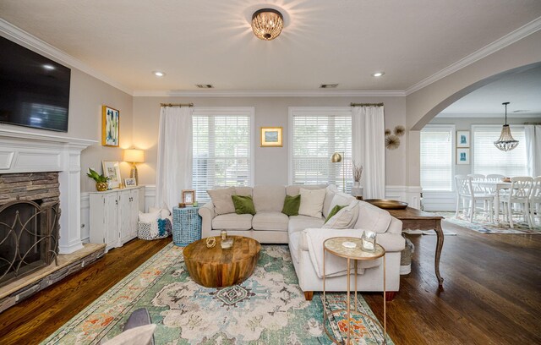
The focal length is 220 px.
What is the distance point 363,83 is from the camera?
3.89 metres

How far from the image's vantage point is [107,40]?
2.54 m

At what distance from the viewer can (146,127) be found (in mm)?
4371

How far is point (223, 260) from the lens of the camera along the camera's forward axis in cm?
227

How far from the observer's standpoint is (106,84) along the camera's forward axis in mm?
3688

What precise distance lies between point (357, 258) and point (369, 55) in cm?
264

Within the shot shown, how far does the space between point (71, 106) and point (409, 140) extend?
5.67 metres

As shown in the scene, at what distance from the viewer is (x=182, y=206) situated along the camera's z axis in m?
3.67

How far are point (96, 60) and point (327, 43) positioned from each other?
3.14 meters

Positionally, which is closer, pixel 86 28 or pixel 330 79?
pixel 86 28

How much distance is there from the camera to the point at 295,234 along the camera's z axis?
106 inches

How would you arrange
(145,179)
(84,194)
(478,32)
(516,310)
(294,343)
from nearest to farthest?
1. (294,343)
2. (516,310)
3. (478,32)
4. (84,194)
5. (145,179)

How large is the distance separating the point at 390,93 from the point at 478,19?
7.09 feet

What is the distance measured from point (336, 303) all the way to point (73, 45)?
164 inches

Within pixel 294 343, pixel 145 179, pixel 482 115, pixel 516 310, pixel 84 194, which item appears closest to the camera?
pixel 294 343

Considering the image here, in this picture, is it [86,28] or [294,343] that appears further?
[86,28]

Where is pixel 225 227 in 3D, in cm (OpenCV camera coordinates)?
(-71, 86, 344)

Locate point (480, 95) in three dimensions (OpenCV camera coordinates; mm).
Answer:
(4368, -1608, 4547)

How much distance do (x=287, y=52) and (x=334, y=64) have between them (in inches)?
30.9

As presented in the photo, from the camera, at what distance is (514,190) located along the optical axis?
514 centimetres

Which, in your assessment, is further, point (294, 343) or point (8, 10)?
point (8, 10)

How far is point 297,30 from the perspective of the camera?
2334mm

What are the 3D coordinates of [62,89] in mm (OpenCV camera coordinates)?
(-2682, -1076, 2826)
